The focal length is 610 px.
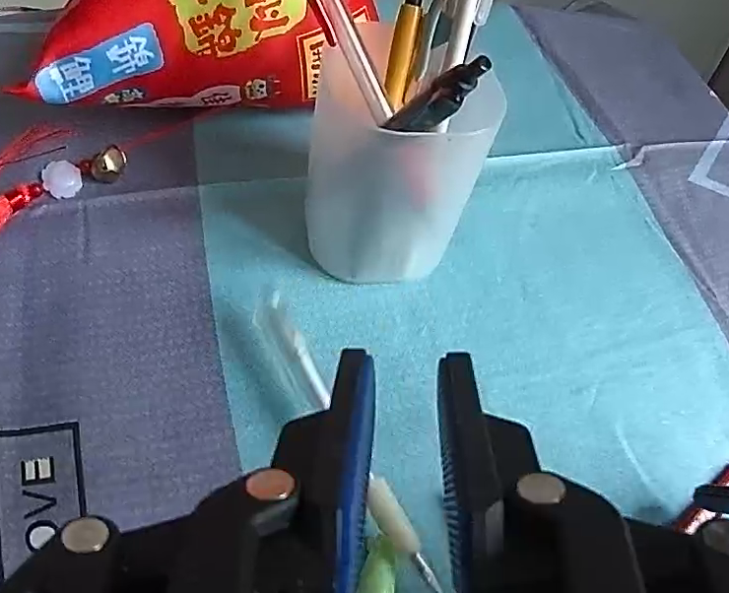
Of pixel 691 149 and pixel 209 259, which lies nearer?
pixel 209 259

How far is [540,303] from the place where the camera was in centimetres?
28.2

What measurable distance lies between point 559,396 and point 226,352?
0.471 ft

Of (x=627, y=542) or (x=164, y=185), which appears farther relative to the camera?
(x=164, y=185)

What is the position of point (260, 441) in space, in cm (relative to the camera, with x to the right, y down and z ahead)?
(-4.0, 5.6, 22.6)

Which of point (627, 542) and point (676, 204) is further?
point (676, 204)

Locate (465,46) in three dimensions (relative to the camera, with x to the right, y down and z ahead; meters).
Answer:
(0.039, -0.098, 0.222)

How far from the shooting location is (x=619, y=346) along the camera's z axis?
0.274 meters

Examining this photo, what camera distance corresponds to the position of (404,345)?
259 mm

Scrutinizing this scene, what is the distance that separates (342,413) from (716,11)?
0.909 metres

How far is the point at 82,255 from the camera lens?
255 millimetres

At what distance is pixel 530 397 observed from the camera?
25.4 centimetres

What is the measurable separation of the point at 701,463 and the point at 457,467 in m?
0.217

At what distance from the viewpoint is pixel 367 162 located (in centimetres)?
20.9

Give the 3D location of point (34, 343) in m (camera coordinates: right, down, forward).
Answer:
(-0.140, 0.024, 0.229)

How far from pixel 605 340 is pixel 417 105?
15.7 centimetres

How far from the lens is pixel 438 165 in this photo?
0.209m

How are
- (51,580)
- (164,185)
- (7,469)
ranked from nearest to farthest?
1. (51,580)
2. (7,469)
3. (164,185)

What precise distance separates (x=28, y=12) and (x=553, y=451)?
432mm

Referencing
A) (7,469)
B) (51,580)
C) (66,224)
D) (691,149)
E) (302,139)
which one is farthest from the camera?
(691,149)

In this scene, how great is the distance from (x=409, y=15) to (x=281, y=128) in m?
0.118

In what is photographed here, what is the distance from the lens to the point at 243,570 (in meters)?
0.068

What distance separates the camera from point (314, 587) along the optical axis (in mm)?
73
